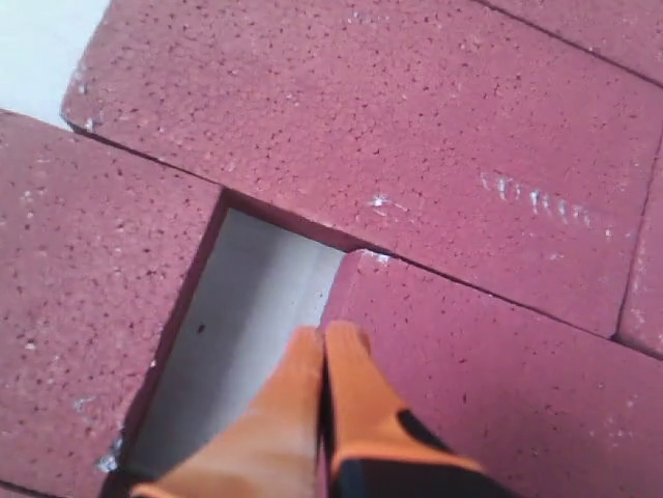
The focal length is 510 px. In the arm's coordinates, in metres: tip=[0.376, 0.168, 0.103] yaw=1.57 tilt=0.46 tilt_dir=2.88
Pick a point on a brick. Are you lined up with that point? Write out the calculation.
Brick: at (555, 405)
Going straight down, the gripper lands at: (290, 315)
Offset right in the image ≈ 0.104 m
Offset up in the image ≈ -0.031 m
Image right, in the arm's axes = (cos(yaw), sin(yaw)) = (cos(1.57), sin(1.57)) = (0.001, 1.000)
Image up, in the arm's axes = (-sin(yaw), cos(yaw)) = (-1.000, 0.001)
Move = offset right * image right + offset up * image up = 0.104 * (0.001, 1.000) + (-0.031) * (-1.000, 0.001) = (0.031, 0.104) m
New position = tip + move = (0.376, 0.168) + (0.031, 0.104) = (0.407, 0.272) m
Distance to move = sqrt(0.031^2 + 0.104^2) = 0.109 m
Lined up (within 0.02 m)? 0.109 >= 0.02, so no
